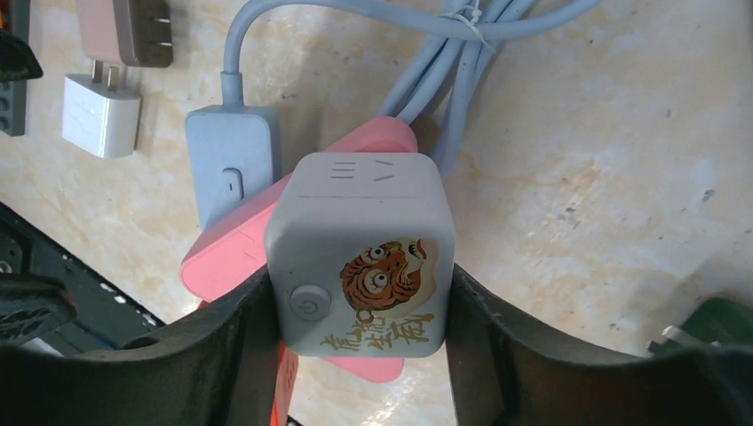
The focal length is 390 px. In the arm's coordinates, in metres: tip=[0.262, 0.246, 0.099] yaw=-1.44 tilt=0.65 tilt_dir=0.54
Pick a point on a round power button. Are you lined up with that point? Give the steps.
Round power button: at (305, 302)
Going straight down, the gripper lands at: (366, 268)
Gap right in the picture ~ -0.004 m
Gap up in the picture ~ 0.008 m, after correcting for the viewing angle (in raw pixels, the point is below the landing spot)
Picture right, in the arm's axes = (cos(yaw), sin(yaw)) = (cos(-1.44), sin(-1.44)) = (0.130, -0.991)
Picture up, in the arm's axes = (-sin(yaw), cos(yaw)) = (0.991, 0.130)
Move = gap right * picture right + gap up * picture up = -0.004 * (0.130, -0.991) + 0.008 * (0.991, 0.130) = (0.007, 0.005) m
New position = tip + move = (0.262, 0.246) + (0.007, 0.005) = (0.269, 0.251) m
Distance to move = sqrt(0.007**2 + 0.005**2) = 0.009 m
Lined up (within 0.02 m)? 0.009 < 0.02, so yes
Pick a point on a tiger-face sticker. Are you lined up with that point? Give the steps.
Tiger-face sticker: at (386, 271)
Going straight down, the gripper lands at: (366, 268)
Gap right in the picture ~ 0.017 m
Gap up in the picture ~ 0.017 m
Picture right, in the arm's axes = (cos(yaw), sin(yaw)) = (cos(-1.44), sin(-1.44)) = (0.130, -0.991)
Picture up, in the arm's axes = (-sin(yaw), cos(yaw)) = (0.991, 0.130)
Move = gap right * picture right + gap up * picture up = 0.017 * (0.130, -0.991) + 0.017 * (0.991, 0.130) = (0.019, -0.015) m
New position = tip + move = (0.262, 0.246) + (0.019, -0.015) = (0.281, 0.231) m
Distance to move = sqrt(0.019**2 + (-0.015)**2) = 0.024 m
Lined up (within 0.02 m)? 0.024 >= 0.02, so no
